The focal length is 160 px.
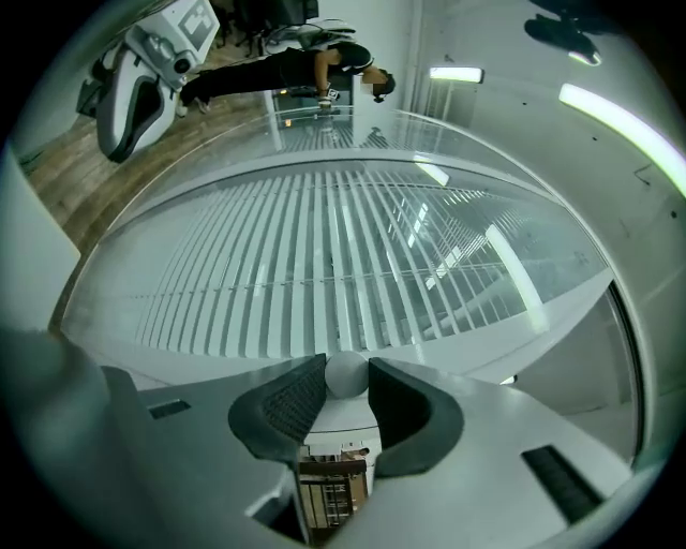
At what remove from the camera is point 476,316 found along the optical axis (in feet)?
0.488

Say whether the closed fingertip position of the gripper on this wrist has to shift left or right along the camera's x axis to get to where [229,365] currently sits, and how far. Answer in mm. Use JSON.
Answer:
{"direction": "left", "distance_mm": 87}

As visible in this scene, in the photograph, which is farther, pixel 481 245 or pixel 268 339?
pixel 481 245

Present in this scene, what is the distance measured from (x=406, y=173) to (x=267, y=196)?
31.1 cm

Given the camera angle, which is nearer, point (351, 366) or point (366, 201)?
point (351, 366)

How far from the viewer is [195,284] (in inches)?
7.07

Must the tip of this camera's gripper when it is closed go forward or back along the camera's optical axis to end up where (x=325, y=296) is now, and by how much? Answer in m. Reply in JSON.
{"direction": "forward", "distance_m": 0.064}

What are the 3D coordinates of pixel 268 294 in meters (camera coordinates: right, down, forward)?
(-0.087, 0.022, 0.172)

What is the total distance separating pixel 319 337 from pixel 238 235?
214 mm

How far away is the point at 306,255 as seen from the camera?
0.205 meters

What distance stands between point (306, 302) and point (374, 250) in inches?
4.28

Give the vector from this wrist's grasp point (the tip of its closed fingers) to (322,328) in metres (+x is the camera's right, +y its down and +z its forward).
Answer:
(-0.015, -0.002, 0.041)

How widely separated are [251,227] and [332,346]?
0.737 ft

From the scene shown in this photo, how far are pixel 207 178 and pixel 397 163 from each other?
51.3cm

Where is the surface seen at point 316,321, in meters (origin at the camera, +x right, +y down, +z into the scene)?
(-0.028, 0.045, 0.152)

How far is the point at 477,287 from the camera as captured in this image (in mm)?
171

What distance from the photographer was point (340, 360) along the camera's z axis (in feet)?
0.352

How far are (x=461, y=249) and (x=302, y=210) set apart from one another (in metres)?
0.258

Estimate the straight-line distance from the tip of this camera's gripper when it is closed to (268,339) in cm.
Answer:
7.6

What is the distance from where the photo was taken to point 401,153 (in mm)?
362

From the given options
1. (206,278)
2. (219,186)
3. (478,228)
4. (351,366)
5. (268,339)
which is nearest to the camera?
(351,366)

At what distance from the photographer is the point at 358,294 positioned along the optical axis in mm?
171

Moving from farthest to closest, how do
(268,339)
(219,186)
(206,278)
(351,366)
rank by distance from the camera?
(219,186) → (206,278) → (268,339) → (351,366)

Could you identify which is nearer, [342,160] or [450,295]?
[450,295]

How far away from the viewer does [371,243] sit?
0.214 meters

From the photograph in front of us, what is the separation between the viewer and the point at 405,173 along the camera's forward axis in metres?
0.328

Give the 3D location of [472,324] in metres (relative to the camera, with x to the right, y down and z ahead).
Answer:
(0.136, 0.053, 0.144)
